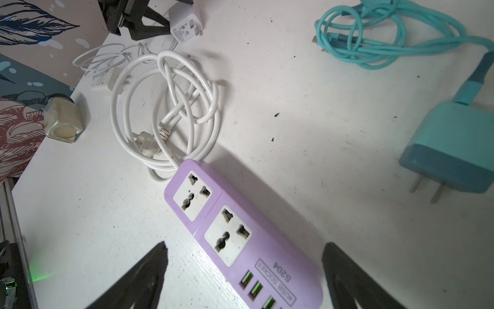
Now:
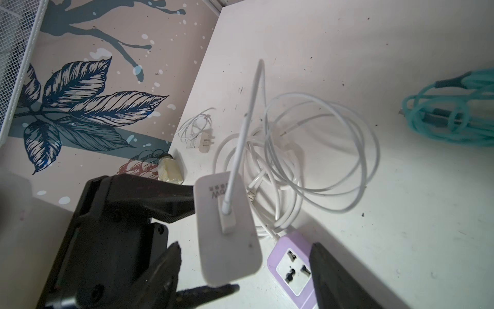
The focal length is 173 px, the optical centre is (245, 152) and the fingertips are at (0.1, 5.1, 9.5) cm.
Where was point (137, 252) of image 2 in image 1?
out of view
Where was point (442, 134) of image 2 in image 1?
[342, 51]
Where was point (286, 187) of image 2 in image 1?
[203, 119]
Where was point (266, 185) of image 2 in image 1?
[183, 122]
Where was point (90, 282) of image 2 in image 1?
out of view
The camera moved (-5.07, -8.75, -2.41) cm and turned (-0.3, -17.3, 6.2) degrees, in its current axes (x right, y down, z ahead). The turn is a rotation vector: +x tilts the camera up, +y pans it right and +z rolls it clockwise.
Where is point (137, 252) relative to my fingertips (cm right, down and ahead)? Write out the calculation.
Match in image 1: out of view, so can't triangulate
Estimated depth: about 13.3 cm
Right of the camera: about -8.3 cm
Down from the camera: about 7.2 cm
Offset = (right, down, depth) - fingertips = (-8.3, 7.2, 13.3) - (0.1, 5.1, 9.5) = (-8.4, 2.1, 3.8) cm
Between the fingers? no
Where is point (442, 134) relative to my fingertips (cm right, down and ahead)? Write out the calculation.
Match in image 1: (342, 51)
Lens distortion: small
With the camera's turn undone = (342, 51) rotated by (0.3, 17.3, -6.2) degrees = (412, 8)
Parallax in y = 8 - 134 = -126 px
Pixels from centre = 8 - 152 = -144 px
Depth = (focal length * move down - pixels from centre * move ahead) / parallax = (173 * (-8.75) - (-144) * (-2.41)) / (-126) = (-1513.75 - 347.04) / (-126) = -1860.79 / (-126) = 14.8 cm
Right of the camera = (x - centre x) * depth / focal length = (442 - 245) * 14.8 / 173 = 16.9 cm
Down from the camera = (y - centre y) * depth / focal length = (134 - 152) * 14.8 / 173 = -1.5 cm
Offset = (right, down, depth) - fingertips = (16.9, -1.5, 14.8) - (0.1, 5.1, 9.5) = (16.8, -6.6, 5.3) cm
Between the fingers? no
